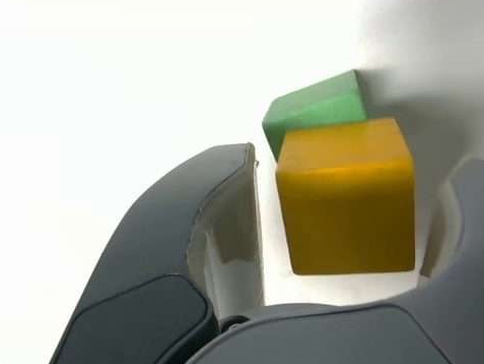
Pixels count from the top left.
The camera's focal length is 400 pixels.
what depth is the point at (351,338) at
~5.7 centimetres
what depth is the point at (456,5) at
~15.8 centimetres
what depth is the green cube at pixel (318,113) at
~15.0 centimetres
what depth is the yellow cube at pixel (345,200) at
~11.6 centimetres
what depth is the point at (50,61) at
~20.6 centimetres
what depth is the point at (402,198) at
~11.2 centimetres
